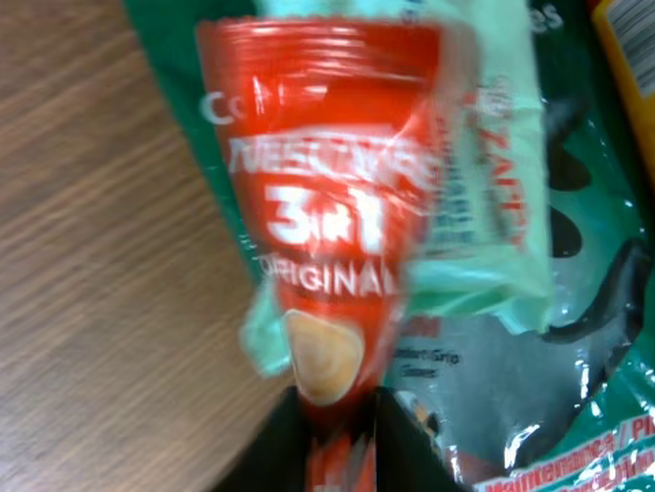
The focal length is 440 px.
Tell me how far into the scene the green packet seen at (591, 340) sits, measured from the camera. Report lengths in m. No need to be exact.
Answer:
0.14m
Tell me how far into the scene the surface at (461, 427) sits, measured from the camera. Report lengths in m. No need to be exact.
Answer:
0.13m
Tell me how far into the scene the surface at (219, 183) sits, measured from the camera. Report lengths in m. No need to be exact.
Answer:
0.13m
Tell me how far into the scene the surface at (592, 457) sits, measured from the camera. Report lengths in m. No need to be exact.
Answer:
0.13m
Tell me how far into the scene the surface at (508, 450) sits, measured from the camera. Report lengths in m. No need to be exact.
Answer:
0.13m
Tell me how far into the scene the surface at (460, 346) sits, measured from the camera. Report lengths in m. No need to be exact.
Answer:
0.13m
